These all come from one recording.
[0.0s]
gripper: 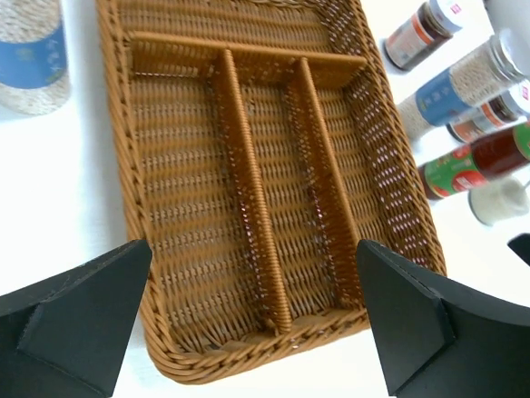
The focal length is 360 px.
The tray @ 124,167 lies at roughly 25.4 centimetres from the camera.
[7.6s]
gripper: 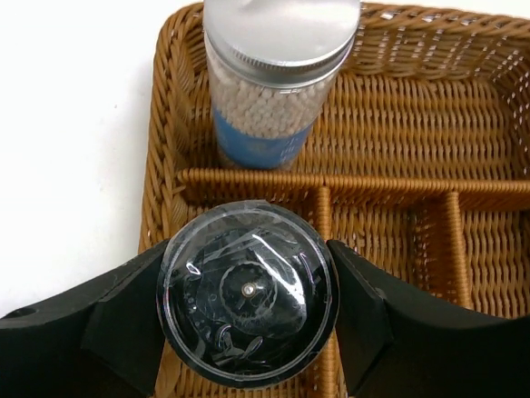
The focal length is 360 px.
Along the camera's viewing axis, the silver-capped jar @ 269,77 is 13.1 centimetres out.
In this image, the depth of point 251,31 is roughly 12.6 centimetres.
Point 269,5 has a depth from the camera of 12.8 centimetres.
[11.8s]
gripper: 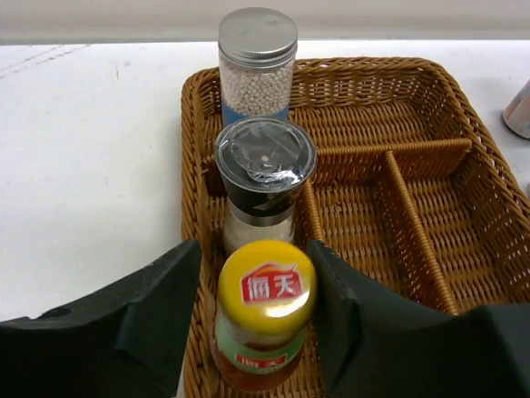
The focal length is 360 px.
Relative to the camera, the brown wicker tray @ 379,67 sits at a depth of 39.9 centimetres.
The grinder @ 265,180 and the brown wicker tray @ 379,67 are 26.7 centimetres apart.
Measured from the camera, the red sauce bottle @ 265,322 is 10.8 centimetres away.
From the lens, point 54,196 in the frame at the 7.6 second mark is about 26.0 centimetres away.
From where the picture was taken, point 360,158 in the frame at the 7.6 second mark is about 27.9 centimetres away.
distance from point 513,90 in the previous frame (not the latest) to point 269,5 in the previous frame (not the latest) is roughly 25.5 centimetres
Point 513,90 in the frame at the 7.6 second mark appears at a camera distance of 28.6 centimetres.
